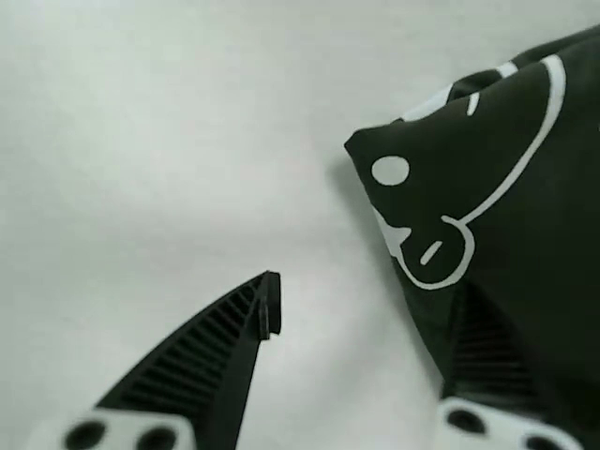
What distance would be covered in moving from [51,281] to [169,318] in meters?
0.052

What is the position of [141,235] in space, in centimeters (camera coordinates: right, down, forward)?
(-6.5, 0.5, 17.5)

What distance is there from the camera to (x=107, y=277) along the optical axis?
18.0 centimetres

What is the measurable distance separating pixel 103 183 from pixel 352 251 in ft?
0.339

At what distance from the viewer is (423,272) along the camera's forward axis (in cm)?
15.3

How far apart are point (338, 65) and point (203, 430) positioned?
12.7 cm

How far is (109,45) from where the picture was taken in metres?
0.156

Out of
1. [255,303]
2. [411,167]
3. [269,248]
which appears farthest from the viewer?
[269,248]

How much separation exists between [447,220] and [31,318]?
7.05 inches

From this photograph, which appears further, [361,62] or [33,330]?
[33,330]

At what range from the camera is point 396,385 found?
187mm

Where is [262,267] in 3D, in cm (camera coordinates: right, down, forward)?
(-1.6, 1.9, 17.6)

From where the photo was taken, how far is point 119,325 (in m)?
0.186

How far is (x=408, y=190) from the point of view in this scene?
0.474 feet

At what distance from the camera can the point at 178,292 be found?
0.593 feet

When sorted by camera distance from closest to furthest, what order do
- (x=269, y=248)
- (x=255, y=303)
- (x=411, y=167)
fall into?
(x=255, y=303)
(x=411, y=167)
(x=269, y=248)

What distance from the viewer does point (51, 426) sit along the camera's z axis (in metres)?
0.071

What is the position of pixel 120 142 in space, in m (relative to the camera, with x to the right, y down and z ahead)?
(-0.070, -0.031, 0.165)

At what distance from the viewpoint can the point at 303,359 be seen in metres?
0.187

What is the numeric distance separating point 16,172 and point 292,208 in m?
0.111

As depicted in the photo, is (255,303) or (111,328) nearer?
(255,303)

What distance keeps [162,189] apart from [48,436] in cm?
11.1

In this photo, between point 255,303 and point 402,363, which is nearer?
point 255,303
